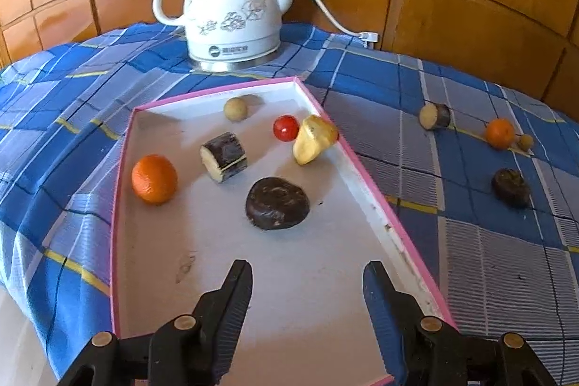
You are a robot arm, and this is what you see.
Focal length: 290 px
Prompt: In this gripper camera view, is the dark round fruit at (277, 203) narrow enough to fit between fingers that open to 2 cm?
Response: no

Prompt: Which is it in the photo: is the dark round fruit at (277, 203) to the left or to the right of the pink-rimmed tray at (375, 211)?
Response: left

